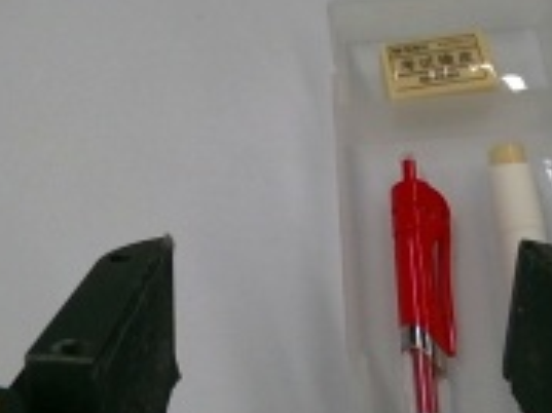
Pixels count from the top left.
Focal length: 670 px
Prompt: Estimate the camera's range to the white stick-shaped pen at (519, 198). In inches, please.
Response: About 7.2 in

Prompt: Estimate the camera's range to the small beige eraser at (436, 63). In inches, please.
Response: About 8.2 in

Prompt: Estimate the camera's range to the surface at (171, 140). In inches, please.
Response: About 8.8 in

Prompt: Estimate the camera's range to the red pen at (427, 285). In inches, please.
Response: About 7.0 in

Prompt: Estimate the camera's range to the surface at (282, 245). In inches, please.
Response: About 7.9 in

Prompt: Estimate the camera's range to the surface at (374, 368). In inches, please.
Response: About 7.0 in

